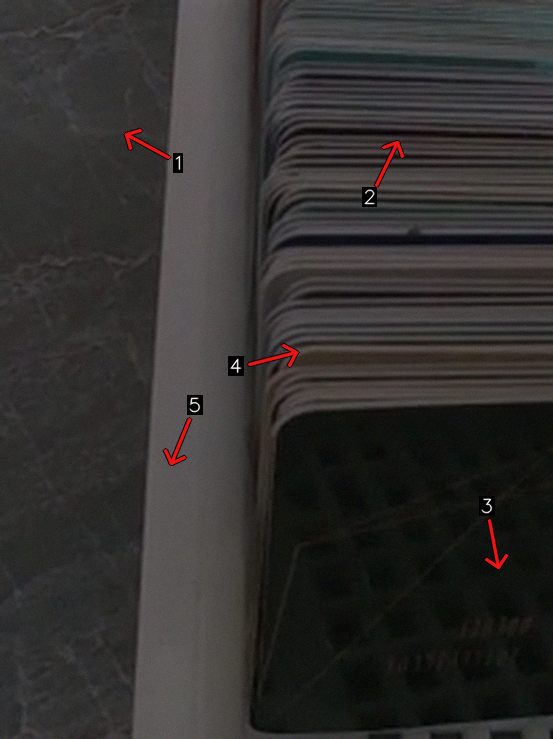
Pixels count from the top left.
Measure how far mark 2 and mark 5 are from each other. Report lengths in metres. 0.037
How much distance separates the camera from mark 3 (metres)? 0.098
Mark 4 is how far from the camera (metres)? 0.087
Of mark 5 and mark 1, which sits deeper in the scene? mark 1
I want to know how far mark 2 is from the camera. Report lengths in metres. 0.099
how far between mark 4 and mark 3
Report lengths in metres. 0.031
